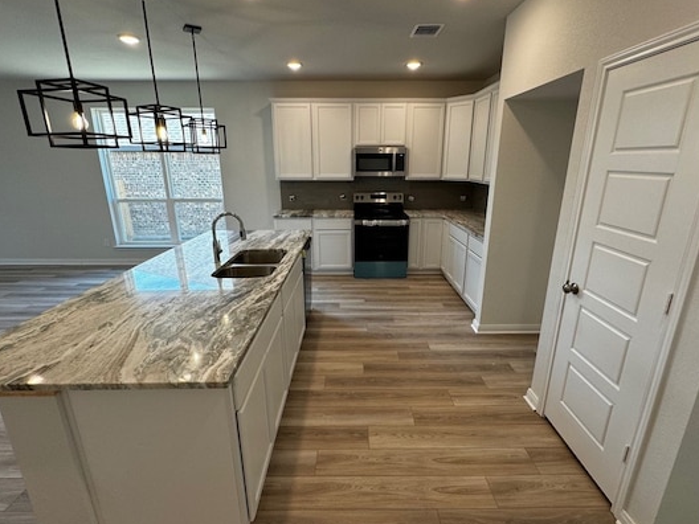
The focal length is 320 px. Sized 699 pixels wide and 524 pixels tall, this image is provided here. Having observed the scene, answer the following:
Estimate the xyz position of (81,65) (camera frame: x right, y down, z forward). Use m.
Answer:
(-3.17, -2.33, 3.84)

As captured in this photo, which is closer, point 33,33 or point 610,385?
point 610,385

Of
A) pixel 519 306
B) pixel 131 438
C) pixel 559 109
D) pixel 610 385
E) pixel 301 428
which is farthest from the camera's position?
pixel 519 306

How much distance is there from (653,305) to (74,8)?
157 inches

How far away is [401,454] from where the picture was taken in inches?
73.9

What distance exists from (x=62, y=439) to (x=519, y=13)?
351cm

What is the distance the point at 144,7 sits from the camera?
2330 millimetres

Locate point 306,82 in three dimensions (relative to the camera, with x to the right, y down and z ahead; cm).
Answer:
(-61, -257, 459)

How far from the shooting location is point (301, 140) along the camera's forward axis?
4504mm

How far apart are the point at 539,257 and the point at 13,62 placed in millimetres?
6092

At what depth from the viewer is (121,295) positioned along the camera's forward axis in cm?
185

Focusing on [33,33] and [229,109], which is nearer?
[33,33]

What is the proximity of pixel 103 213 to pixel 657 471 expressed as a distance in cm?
672

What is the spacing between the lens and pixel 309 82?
15.0ft

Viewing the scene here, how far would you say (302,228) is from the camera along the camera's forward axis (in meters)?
4.60

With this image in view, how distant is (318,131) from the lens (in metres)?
4.46

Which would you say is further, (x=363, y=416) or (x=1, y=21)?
(x=1, y=21)

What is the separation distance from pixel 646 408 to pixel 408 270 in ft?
11.4

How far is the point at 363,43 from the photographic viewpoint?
305 centimetres

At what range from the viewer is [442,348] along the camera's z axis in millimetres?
2917

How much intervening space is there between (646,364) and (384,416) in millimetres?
1433

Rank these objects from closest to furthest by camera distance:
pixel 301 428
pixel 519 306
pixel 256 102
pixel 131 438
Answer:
1. pixel 131 438
2. pixel 301 428
3. pixel 519 306
4. pixel 256 102

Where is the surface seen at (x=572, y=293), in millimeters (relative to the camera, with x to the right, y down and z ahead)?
(1252, 174, 1791)
